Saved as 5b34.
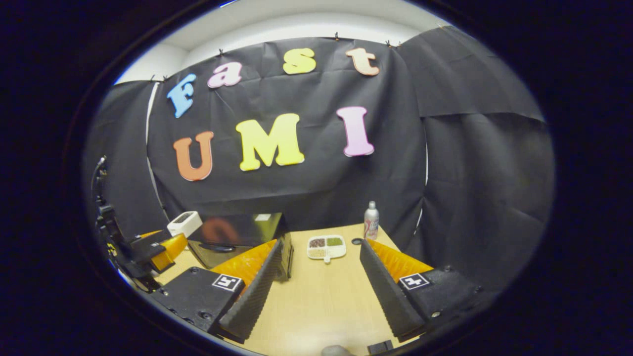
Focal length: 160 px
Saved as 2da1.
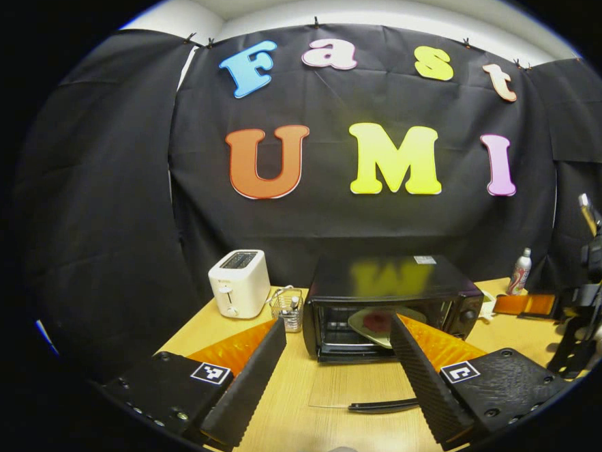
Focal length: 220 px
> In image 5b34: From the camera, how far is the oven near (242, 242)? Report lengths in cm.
38.0cm
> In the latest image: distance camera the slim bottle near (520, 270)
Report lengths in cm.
37.7cm
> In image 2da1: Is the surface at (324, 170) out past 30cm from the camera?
yes
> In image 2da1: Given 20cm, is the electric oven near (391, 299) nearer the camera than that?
no
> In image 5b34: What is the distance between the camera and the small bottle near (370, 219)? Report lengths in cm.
58.3cm
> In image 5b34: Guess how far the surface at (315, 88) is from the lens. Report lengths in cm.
72.8cm
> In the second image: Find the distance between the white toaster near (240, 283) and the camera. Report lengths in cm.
48.9cm
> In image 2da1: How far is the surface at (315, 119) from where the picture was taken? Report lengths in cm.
65.8cm
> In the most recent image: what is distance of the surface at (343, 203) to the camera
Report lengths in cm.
68.3cm
